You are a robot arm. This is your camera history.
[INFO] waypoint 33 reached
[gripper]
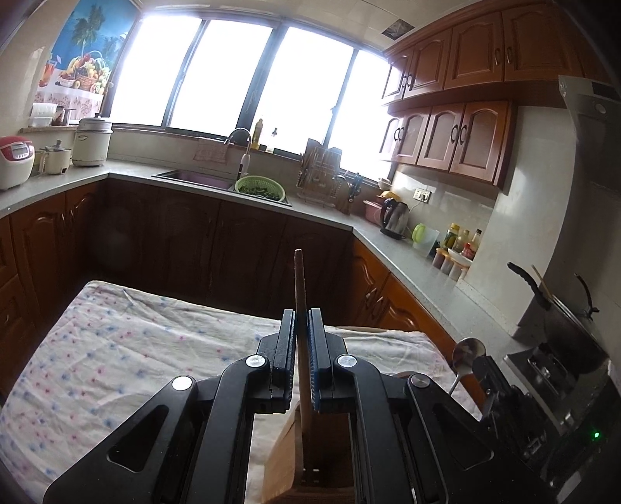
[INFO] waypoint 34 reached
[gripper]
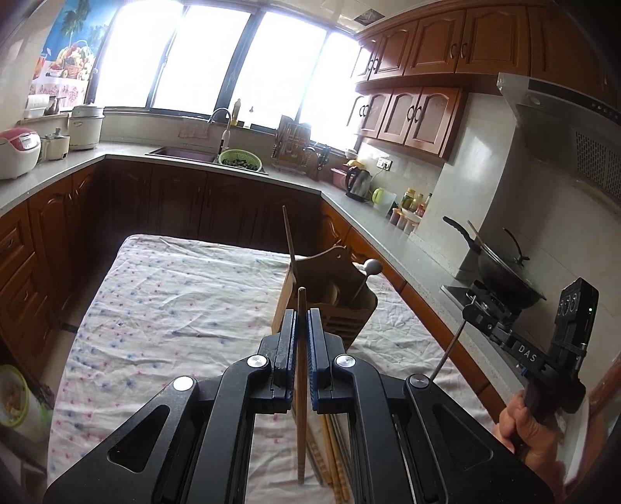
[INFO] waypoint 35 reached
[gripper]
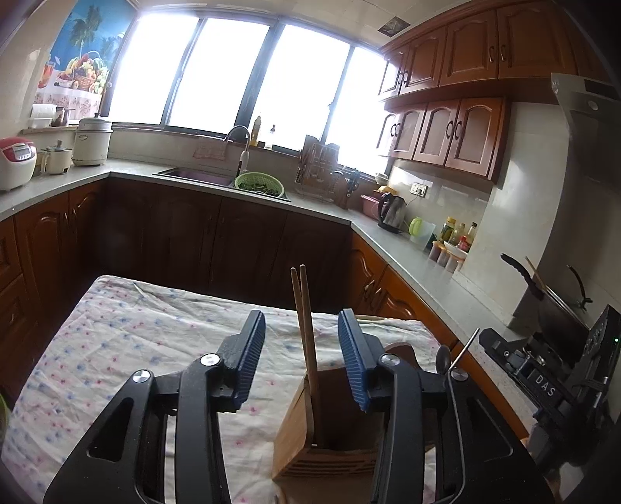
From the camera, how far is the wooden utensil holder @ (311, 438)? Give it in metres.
~0.13 metres
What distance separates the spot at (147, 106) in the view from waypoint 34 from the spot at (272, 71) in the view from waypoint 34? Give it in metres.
~1.12 metres
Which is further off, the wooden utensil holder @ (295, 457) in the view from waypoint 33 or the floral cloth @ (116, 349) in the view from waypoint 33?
the floral cloth
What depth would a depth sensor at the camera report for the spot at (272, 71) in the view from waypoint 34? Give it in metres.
~1.62 metres
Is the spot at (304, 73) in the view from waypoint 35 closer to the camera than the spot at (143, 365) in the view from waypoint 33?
no
